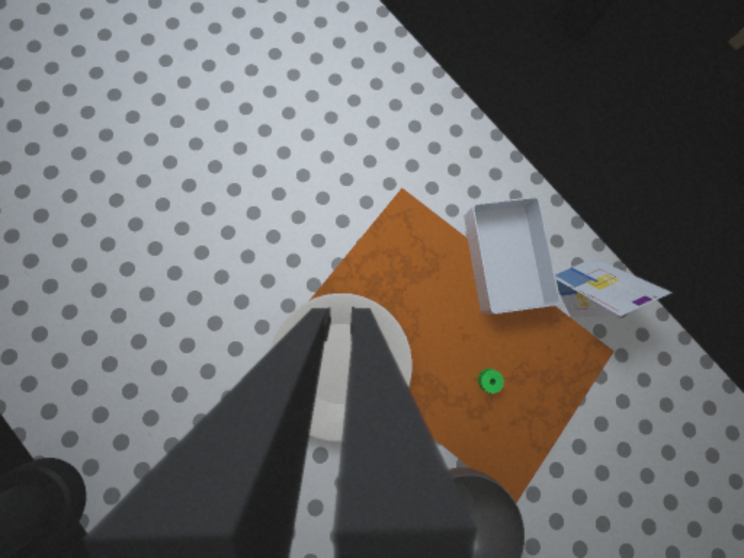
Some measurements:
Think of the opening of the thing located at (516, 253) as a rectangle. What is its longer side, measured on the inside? 0.128 m.
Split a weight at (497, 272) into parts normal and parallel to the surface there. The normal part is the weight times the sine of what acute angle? 90 deg.
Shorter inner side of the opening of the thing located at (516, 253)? 0.079 m.
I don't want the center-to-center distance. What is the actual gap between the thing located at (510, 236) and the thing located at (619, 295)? 0.016 m.
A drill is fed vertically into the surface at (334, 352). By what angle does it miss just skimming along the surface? 90 deg.
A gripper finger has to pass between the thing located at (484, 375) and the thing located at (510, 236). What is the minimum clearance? 0.065 m.
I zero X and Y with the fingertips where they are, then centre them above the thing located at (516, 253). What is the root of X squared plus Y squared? 0.207 m.
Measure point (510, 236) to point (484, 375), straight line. 0.177 m.
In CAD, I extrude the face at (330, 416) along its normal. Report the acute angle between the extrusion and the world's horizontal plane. 66 deg.
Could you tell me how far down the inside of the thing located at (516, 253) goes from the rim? 0.030 m.
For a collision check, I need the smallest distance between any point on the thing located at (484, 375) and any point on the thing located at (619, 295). 0.119 m.
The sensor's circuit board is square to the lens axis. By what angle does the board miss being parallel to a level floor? 8 deg.
